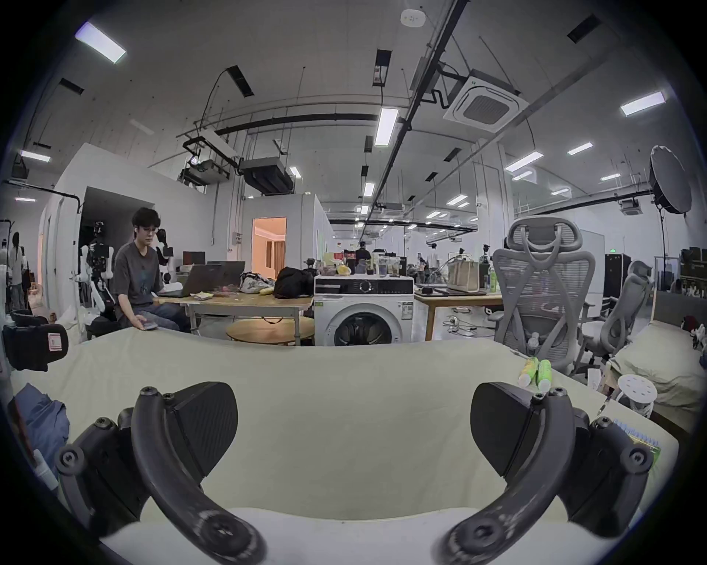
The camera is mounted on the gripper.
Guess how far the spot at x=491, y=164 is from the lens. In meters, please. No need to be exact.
4.99 m

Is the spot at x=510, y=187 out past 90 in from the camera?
yes

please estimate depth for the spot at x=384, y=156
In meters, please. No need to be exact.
6.45 m

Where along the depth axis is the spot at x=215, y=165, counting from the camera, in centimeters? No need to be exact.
410 cm

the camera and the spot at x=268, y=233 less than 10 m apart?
yes

